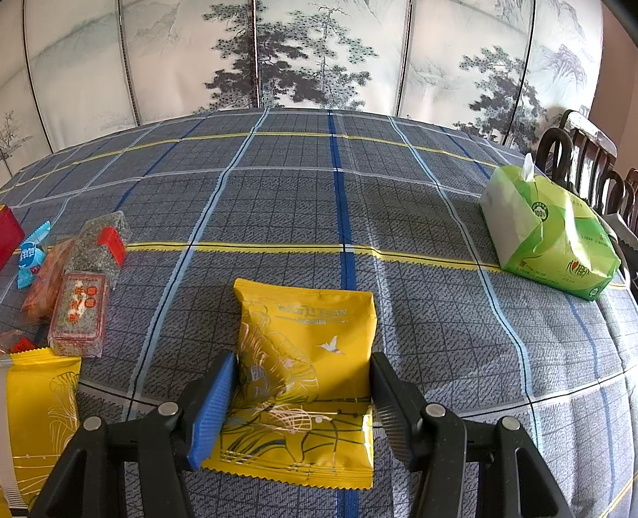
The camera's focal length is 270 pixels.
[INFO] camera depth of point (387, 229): 19.7 cm
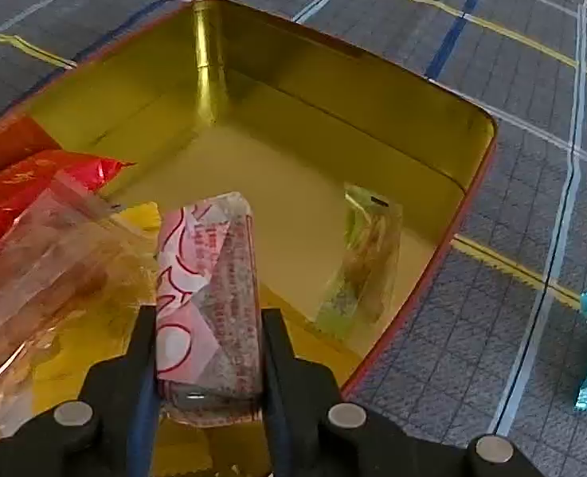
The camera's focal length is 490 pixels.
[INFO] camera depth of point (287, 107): 26.3 cm
